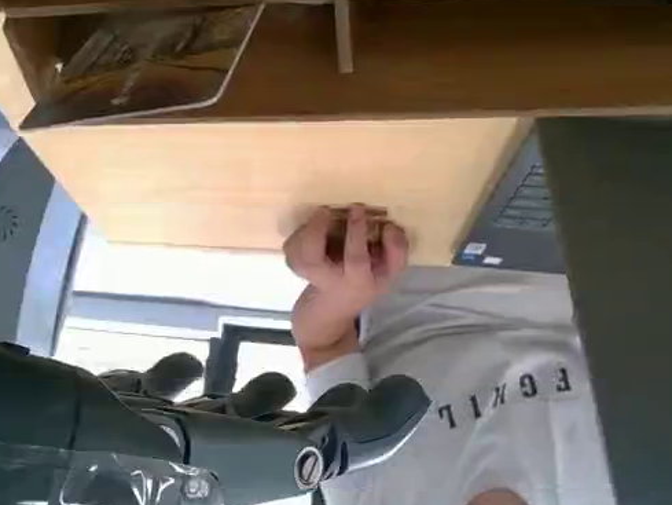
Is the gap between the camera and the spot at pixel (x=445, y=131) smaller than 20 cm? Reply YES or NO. NO
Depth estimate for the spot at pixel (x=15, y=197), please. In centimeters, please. Roughly 127.5 cm.
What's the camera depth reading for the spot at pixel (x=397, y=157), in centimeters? 46.3 cm.
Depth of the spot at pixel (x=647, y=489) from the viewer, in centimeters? I'd estimate 25.3 cm.
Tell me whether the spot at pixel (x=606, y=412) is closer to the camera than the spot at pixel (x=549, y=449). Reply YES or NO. YES
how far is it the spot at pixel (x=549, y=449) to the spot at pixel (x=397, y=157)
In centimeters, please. Roughly 55.4 cm in a straight line.
